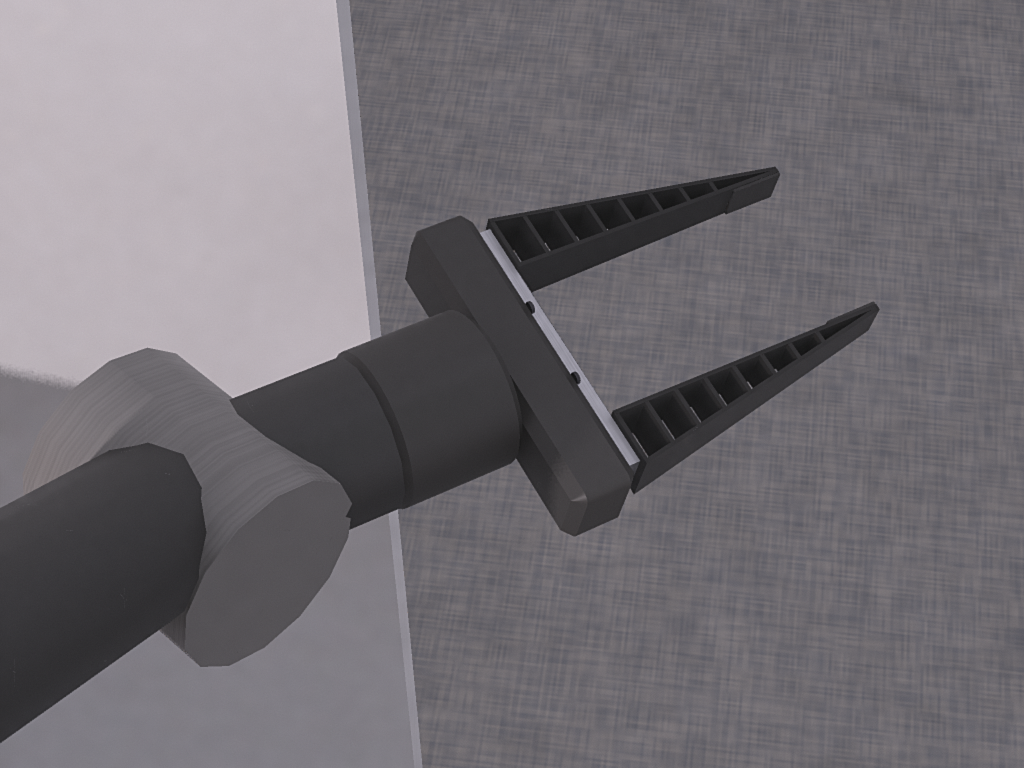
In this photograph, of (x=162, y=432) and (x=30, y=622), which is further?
(x=162, y=432)

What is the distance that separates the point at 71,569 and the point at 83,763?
773 millimetres

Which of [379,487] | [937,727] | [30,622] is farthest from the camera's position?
[937,727]

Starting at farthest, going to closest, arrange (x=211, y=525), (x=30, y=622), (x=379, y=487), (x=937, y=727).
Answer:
(x=937, y=727) → (x=379, y=487) → (x=211, y=525) → (x=30, y=622)

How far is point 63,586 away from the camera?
600 mm

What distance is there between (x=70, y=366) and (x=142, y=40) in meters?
0.231

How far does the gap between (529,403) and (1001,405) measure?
49.77 inches

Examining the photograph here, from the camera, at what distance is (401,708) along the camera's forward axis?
1.220 m

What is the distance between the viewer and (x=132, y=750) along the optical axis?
1.315 m

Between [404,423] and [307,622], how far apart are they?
45.7 cm

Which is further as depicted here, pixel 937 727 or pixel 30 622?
pixel 937 727

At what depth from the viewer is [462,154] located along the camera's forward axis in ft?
6.991

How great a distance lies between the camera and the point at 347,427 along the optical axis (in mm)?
715

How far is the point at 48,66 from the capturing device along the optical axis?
83.0 cm

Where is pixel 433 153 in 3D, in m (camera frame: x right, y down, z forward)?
(-0.081, -0.238, 2.132)

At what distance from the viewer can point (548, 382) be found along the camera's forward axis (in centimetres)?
75.2

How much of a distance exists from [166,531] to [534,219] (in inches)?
8.58

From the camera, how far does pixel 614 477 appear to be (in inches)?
28.94

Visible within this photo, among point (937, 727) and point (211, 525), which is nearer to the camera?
point (211, 525)

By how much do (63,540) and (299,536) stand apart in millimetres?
109

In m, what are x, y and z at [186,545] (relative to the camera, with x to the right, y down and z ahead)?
(-0.104, 0.052, 0.661)

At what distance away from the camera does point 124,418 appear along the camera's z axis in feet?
2.288

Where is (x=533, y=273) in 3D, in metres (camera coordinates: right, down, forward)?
(0.008, -0.042, 0.792)
